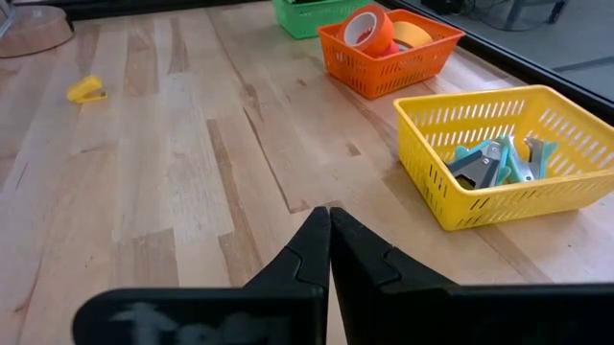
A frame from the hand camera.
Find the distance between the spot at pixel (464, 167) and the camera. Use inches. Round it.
10 inches
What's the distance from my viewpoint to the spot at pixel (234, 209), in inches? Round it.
10 inches
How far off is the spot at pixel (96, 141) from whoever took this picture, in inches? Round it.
12 inches
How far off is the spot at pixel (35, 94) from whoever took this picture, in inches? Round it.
15 inches
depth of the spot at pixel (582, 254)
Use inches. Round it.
9 inches
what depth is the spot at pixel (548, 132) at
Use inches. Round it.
11 inches
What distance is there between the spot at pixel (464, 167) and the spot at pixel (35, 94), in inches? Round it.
19 inches
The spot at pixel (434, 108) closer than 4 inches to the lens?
no
